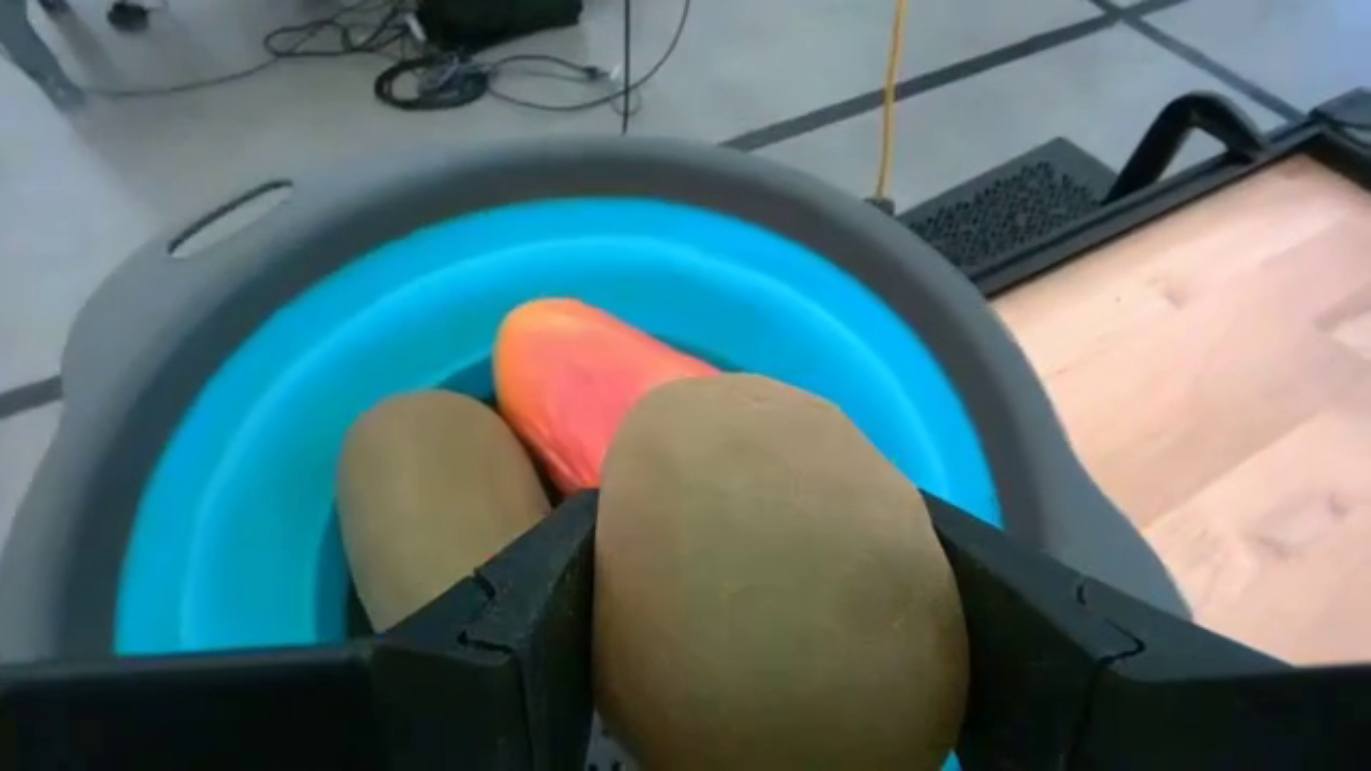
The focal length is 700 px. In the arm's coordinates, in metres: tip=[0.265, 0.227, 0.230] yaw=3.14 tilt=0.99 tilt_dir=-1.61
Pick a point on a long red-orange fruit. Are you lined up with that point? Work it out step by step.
Long red-orange fruit: pixel (579, 363)
Going straight down, the gripper lands at: (755, 513)
Gap right in the picture ≈ -0.036 m
Gap up in the picture ≈ 0.062 m
Picture right, in the arm's axes = (cos(yaw), sin(yaw)) = (cos(3.14), sin(3.14)) = (-1.000, 0.002)
Picture up, in the arm's axes = (-sin(yaw), cos(yaw)) = (-0.002, -1.000)
Move = gap right × picture right + gap up × picture up = -0.036 × (-1.000, 0.002) + 0.062 × (-0.002, -1.000) = (0.036, -0.062) m
Goal = tip + move = (0.265, 0.227) + (0.036, -0.062) = (0.301, 0.165) m
Distance to move = √(0.036² + (-0.062)²) = 0.072 m
Lined up (within 0.02 m)? 0.072 ≥ 0.02, so no
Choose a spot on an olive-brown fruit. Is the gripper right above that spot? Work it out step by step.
Olive-brown fruit: pixel (782, 632)
Going straight down, the gripper lands at: (755, 513)
Gap right in the picture ≈ -0.002 m
Gap up in the picture ≈ -0.027 m
Picture right, in the arm's axes = (cos(yaw), sin(yaw)) = (cos(3.14), sin(3.14)) = (-1.000, 0.002)
Picture up, in the arm's axes = (-sin(yaw), cos(yaw)) = (-0.002, -1.000)
Move = gap right × picture right + gap up × picture up = -0.002 × (-1.000, 0.002) + (-0.027) × (-0.002, -1.000) = (0.002, 0.027) m
Goal = tip + move = (0.265, 0.227) + (0.002, 0.027) = (0.267, 0.254) m
Distance to move = √(0.002² + 0.027²) = 0.027 m
Lined up (within 0.02 m)? 0.027 ≥ 0.02, so no
